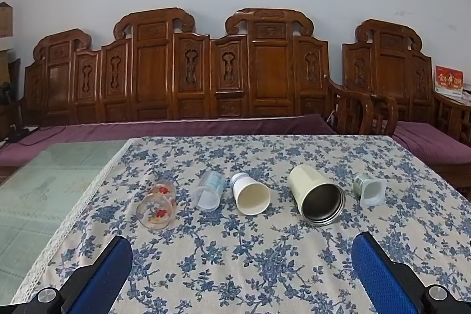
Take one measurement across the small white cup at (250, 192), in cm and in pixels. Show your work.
True size ≈ 7.0 cm
Edges: (234, 198), (267, 187)
Apparent size = sqrt((267 - 234)^2 + (198 - 187)^2) = 35 px
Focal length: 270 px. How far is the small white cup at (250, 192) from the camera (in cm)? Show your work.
Depth = focal length * true size / apparent size = 270 * 7.0 / 35 = 54.0 cm
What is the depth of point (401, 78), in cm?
153.5
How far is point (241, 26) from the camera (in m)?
1.503
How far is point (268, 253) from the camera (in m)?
0.446
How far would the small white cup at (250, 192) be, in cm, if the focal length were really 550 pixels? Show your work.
Depth = focal length * true size / apparent size = 550 * 7.0 / 35 = 110.0 cm
